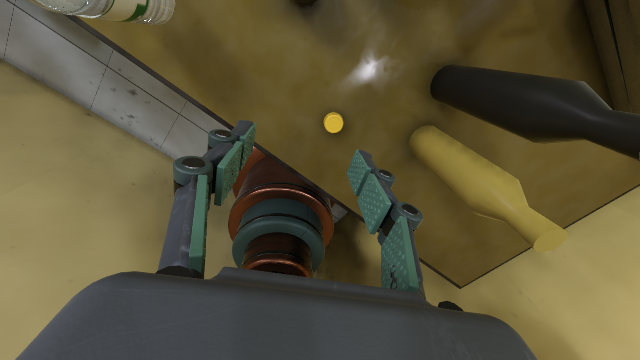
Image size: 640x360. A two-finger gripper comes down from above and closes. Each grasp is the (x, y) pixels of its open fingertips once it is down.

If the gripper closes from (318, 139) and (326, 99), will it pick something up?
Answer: No

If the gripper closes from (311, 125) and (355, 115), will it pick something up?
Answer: Yes

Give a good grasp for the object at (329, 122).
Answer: [[318, 127], [348, 115]]

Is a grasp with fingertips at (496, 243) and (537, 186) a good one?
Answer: Yes

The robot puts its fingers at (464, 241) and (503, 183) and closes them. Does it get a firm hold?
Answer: No

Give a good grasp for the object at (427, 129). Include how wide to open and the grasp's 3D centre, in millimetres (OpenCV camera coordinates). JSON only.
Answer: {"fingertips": [[495, 231], [542, 197]], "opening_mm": 49, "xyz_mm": [191, 34, 220]}

